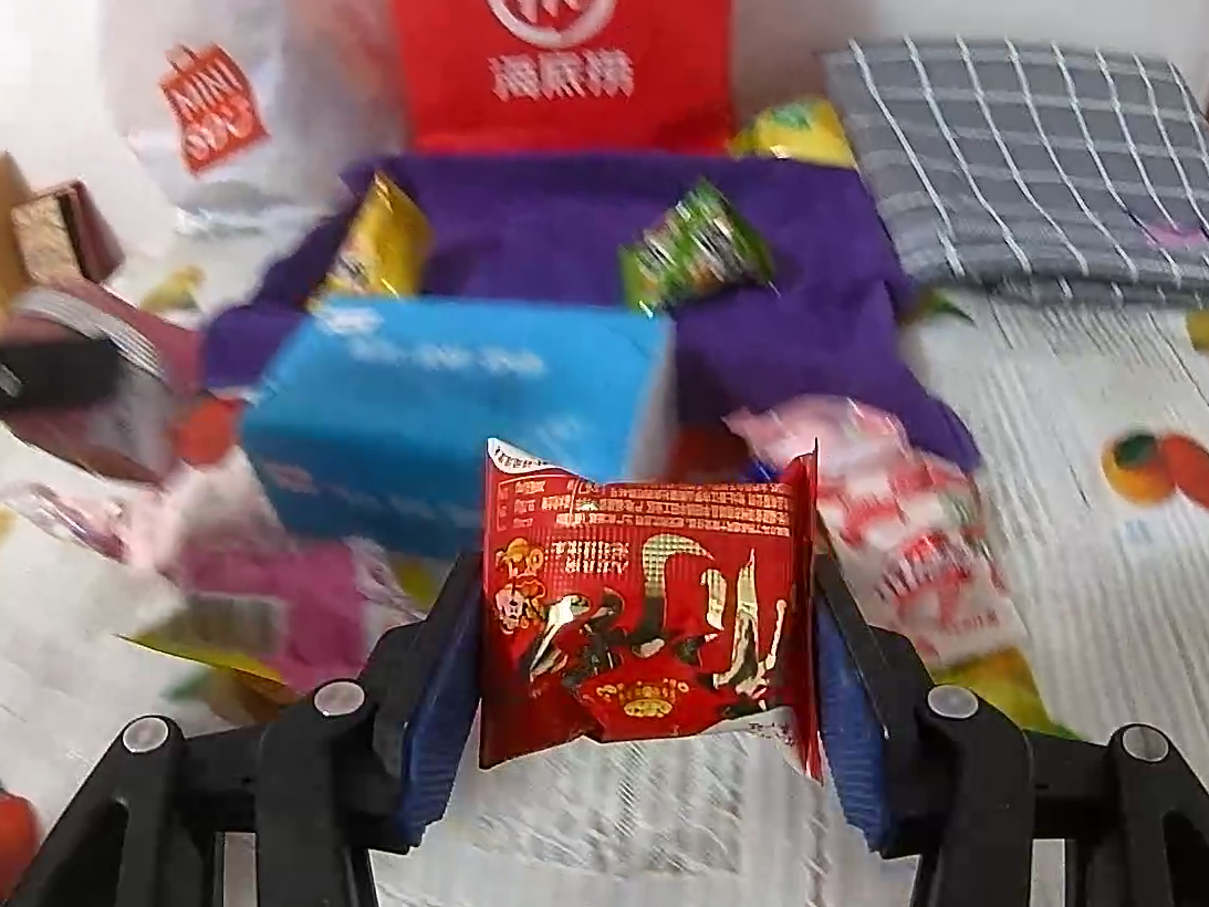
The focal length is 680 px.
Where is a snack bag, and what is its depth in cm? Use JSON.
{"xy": [642, 608], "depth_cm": 9.5}
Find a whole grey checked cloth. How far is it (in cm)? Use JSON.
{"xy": [1022, 169], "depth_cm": 39.5}
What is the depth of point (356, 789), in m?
0.065
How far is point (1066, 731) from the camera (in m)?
0.175
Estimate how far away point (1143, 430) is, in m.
0.273
